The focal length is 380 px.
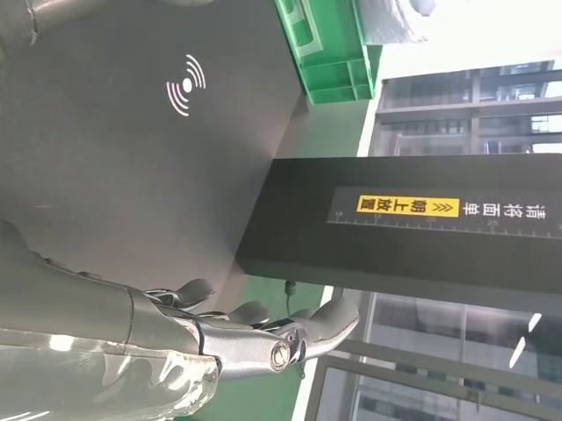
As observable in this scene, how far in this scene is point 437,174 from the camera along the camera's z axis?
1.036 ft

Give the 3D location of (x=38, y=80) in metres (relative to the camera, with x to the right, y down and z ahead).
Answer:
(-0.114, -0.061, 0.169)

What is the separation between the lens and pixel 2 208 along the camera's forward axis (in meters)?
0.157

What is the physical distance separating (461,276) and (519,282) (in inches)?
1.28

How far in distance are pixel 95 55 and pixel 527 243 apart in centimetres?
29.1

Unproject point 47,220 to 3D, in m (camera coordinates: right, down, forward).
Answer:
(-0.114, 0.005, 0.176)

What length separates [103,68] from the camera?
0.202m

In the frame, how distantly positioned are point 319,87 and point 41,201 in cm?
40.2

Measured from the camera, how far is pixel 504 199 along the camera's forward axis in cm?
28.5

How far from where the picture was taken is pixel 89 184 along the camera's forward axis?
198mm

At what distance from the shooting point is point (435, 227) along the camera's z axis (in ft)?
0.949

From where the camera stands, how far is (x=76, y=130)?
189 millimetres

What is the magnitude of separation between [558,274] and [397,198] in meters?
0.115

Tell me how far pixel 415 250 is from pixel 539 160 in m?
0.115

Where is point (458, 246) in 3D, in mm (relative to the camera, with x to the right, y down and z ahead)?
(124, 26, 275)

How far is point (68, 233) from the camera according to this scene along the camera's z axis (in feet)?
0.615

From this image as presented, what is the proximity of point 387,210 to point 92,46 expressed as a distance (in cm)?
23.6

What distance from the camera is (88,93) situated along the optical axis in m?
0.194
